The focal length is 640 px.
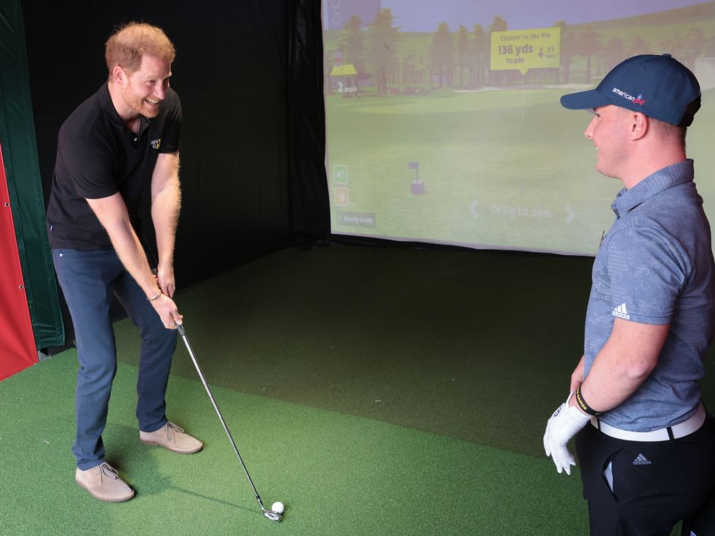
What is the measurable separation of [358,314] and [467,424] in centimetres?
145

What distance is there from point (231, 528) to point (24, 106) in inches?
89.5

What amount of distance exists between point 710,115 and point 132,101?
13.7 feet

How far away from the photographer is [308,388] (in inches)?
117

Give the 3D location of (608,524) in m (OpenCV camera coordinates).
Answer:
(0.47, 0.49, 1.21)

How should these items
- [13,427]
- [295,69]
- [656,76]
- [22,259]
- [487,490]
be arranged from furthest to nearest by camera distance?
[295,69] → [22,259] → [13,427] → [487,490] → [656,76]

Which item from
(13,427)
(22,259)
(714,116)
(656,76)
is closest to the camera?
(656,76)

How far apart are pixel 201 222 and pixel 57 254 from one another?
2540mm

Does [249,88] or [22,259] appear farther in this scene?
[249,88]

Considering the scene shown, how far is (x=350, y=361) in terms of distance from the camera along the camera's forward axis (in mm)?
3270

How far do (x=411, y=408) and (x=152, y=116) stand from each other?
1.59 metres

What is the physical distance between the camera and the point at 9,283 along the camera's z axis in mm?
3122

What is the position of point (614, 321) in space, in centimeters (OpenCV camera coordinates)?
(44, 9, 110)

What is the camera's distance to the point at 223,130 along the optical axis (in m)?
4.76

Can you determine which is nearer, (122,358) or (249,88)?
(122,358)

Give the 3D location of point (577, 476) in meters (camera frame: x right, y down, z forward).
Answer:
(0.76, 0.73, 2.23)

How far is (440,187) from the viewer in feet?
17.8

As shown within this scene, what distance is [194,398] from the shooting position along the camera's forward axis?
2892 mm

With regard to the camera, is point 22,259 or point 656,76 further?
point 22,259

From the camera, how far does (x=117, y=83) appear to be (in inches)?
74.5

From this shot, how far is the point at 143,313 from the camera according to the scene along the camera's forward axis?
7.39ft

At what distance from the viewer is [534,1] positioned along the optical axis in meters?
4.86

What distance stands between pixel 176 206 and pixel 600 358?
1647 millimetres
